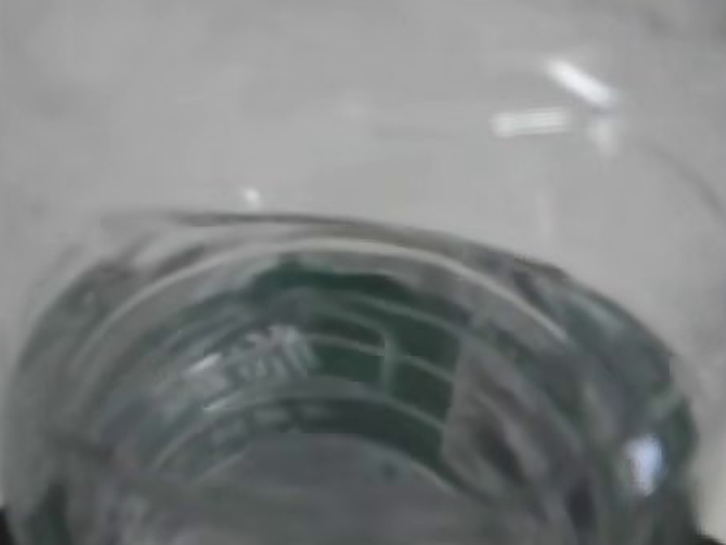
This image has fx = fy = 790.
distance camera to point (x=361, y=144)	12.1 in
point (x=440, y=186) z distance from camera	11.4 in
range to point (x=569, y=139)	12.8 in
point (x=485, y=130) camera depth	12.9 in
